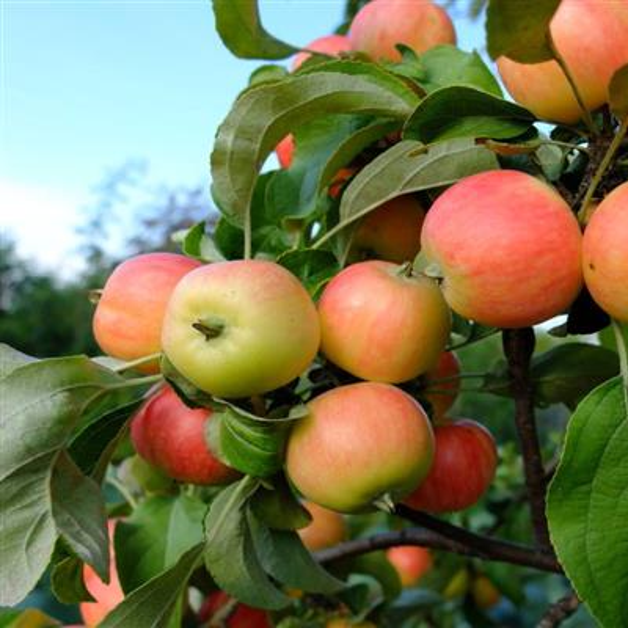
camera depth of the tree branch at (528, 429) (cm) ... 60.1
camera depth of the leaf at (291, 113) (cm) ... 52.0
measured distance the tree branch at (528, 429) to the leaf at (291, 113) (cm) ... 17.0
